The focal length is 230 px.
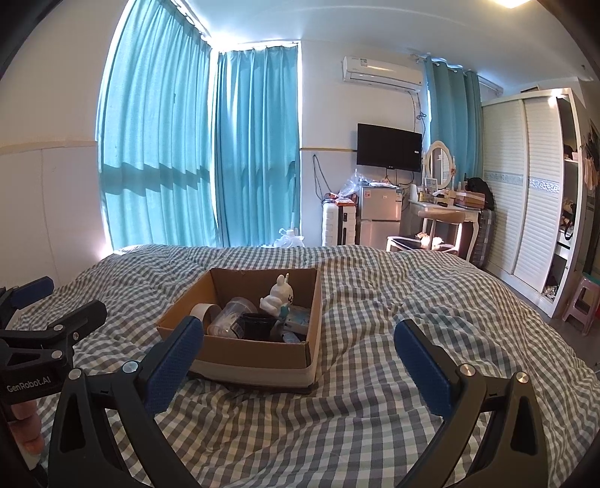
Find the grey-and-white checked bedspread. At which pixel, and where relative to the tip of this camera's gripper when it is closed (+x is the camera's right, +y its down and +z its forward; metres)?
[413, 300], offset (0.234, 0.064, 0.304)

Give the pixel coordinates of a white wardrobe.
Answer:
(525, 180)

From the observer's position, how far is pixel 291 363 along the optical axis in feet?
0.82

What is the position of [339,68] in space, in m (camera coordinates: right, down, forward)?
(0.419, -1.930, 1.833)

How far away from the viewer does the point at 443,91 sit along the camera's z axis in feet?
5.84

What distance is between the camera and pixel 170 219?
1.46 metres

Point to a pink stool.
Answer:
(585,300)

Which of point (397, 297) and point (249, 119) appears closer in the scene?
point (397, 297)

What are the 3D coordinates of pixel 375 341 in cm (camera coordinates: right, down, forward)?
(12.0, 14.1, 33.4)

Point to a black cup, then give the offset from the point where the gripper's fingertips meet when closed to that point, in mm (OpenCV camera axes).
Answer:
(259, 325), offset (-65, 78, 220)

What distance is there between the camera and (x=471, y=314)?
1.047ft

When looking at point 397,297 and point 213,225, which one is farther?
point 213,225

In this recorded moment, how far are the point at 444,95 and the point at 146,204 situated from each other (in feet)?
10.06

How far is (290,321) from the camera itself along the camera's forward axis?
365mm

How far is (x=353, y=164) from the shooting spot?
2176 mm

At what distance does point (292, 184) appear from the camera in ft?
7.77

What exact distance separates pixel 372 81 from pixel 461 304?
240.3 centimetres

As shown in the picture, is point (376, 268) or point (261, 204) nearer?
point (376, 268)

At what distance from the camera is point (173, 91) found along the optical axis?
1.21 meters

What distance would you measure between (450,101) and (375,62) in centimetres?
100.1

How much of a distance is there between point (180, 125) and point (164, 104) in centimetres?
27.0

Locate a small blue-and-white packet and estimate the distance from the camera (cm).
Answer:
(298, 315), 38.6 cm

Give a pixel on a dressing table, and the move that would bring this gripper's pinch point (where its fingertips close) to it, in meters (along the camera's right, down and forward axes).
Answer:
(473, 217), offset (1.766, -0.392, 1.725)
